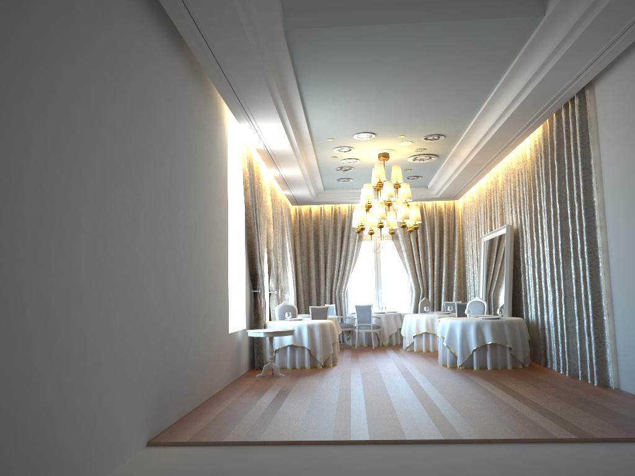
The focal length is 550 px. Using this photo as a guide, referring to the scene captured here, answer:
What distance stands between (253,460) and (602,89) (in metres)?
6.50

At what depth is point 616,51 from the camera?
6407 millimetres

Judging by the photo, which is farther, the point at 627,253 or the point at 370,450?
the point at 627,253

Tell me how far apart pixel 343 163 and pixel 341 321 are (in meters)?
5.50

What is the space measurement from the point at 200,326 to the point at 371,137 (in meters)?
5.30

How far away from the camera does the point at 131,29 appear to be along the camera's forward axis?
498 cm

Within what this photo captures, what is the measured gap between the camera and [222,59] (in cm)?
639

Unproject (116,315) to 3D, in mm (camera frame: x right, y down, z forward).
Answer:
(-1637, 633, 4473)

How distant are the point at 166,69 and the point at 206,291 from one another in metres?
2.88

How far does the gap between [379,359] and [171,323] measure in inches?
251

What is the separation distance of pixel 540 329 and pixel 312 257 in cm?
784

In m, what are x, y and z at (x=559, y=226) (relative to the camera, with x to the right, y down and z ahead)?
(3.80, -0.18, 8.62)

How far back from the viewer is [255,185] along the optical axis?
10401 mm

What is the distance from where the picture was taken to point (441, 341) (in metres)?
10.1

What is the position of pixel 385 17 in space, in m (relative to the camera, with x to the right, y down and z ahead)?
(0.76, -2.49, 6.19)

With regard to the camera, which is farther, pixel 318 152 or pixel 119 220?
pixel 318 152

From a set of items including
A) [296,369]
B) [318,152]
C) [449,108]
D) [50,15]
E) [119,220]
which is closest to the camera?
[50,15]

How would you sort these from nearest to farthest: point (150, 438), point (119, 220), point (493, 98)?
1. point (119, 220)
2. point (150, 438)
3. point (493, 98)

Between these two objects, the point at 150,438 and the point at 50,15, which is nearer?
the point at 50,15

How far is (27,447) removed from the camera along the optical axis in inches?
126

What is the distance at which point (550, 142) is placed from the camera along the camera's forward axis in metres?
9.07

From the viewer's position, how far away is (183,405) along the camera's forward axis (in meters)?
6.17

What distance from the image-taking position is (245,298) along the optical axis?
10004mm
